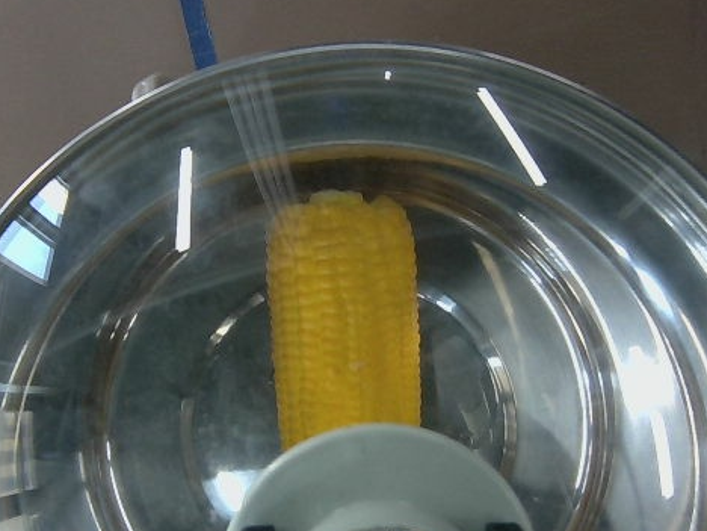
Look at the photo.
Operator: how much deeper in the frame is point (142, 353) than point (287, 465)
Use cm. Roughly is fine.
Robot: 10 cm
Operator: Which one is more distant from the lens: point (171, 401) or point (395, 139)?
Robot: point (171, 401)
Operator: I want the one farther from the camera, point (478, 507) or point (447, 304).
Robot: point (447, 304)
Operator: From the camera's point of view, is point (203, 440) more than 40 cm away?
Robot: no
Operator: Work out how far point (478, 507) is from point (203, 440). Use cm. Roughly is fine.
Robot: 15 cm
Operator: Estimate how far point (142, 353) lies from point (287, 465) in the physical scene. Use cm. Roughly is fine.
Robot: 12 cm
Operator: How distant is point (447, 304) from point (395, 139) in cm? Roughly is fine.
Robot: 10 cm
